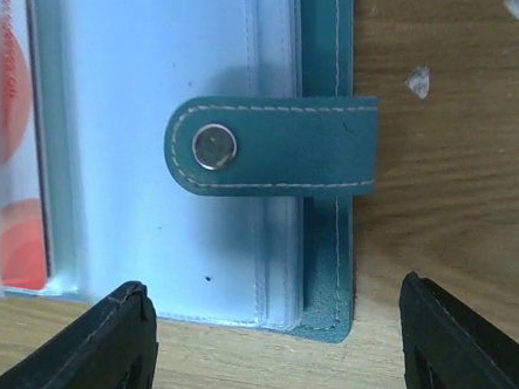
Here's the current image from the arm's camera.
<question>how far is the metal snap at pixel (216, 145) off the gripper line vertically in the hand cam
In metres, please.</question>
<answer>Up 0.030 m.</answer>
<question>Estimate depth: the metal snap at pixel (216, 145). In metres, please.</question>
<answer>0.097 m.</answer>
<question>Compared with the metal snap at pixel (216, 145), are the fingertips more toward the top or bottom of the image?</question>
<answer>Bottom.</answer>
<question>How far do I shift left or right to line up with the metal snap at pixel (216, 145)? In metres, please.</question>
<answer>Left 0.013 m.</answer>
